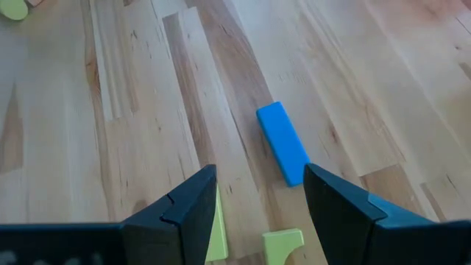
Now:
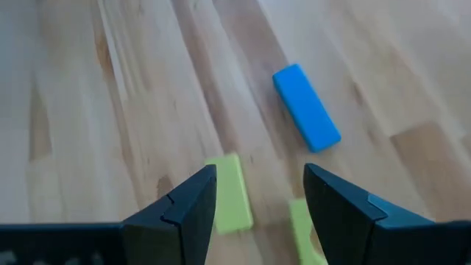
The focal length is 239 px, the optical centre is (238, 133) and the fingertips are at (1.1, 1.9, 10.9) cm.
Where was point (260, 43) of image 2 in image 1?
[247, 79]
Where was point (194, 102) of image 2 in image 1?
[179, 128]
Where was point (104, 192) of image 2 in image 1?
[75, 213]
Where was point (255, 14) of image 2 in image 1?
[244, 51]
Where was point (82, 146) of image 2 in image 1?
[58, 163]
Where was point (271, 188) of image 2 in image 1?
[247, 220]
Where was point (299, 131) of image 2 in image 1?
[278, 165]
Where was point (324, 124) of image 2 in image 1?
[302, 160]
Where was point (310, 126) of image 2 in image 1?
[288, 161]
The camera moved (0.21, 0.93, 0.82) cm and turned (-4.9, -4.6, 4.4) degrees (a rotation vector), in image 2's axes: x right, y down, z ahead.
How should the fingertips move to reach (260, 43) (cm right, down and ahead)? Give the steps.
Same point in image 1: (247, 79)
Lens distortion: small
With the camera's turn undone = (247, 79) rotated by (4.9, 4.6, -4.4) degrees = (262, 55)
Shift in y = 55 - 43 = 12 px
Pixels from centre = 55 - 133 = -78 px
Depth = (focal length * move down - pixels from centre * move ahead) / shift = (239 * 0.93 - (-78) * 0.82) / 12 = (222.27 - (-63.96)) / 12 = 286.23 / 12 = 23.9 cm
Right of the camera = (x - centre x) * depth / focal length = (260 - 238) * 23.9 / 239 = 2.2 cm
Down from the camera = (y - centre y) * depth / focal length = (43 - 133) * 23.9 / 239 = -9.0 cm
Offset = (right, down, depth) - fingertips = (2.2, -9.0, 23.9) - (1.1, 1.9, 10.9) = (1.1, -10.9, 13.0) cm
Between the fingers? no
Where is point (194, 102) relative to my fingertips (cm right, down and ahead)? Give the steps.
Same point in image 1: (179, 128)
Lens distortion: small
With the camera's turn undone = (179, 128) rotated by (4.9, 4.6, -4.4) degrees = (198, 111)
Shift in y = 111 - 102 = 9 px, too small to triangulate
Depth: about 23.5 cm
Right of the camera = (x - centre x) * depth / focal length = (194 - 238) * 23.5 / 239 = -4.3 cm
Down from the camera = (y - centre y) * depth / focal length = (102 - 133) * 23.5 / 239 = -3.0 cm
Offset = (right, down, depth) - fingertips = (-4.3, -3.0, 23.5) - (1.1, 1.9, 10.9) = (-5.4, -4.9, 12.6) cm
Between the fingers? no
